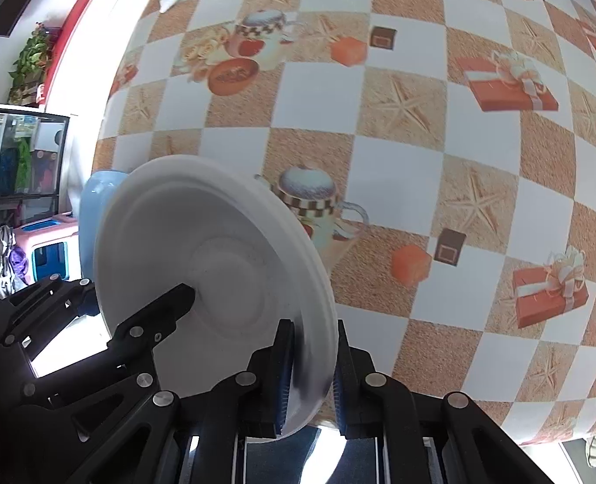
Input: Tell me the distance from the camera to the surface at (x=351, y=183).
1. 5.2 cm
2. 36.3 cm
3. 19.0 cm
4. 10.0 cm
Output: 3. 19.0 cm
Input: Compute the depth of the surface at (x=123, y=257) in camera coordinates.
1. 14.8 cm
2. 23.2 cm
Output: 1. 14.8 cm
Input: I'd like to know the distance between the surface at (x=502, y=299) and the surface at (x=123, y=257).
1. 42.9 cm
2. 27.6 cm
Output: 2. 27.6 cm
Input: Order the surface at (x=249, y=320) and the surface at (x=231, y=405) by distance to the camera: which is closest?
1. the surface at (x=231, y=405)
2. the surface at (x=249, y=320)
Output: 1. the surface at (x=231, y=405)
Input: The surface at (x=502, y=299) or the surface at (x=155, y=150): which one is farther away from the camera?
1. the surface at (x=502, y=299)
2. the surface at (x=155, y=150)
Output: 2. the surface at (x=155, y=150)
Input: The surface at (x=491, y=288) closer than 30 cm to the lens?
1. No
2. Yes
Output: 2. Yes
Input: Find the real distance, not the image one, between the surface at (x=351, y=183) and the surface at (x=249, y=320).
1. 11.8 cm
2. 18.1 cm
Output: 1. 11.8 cm
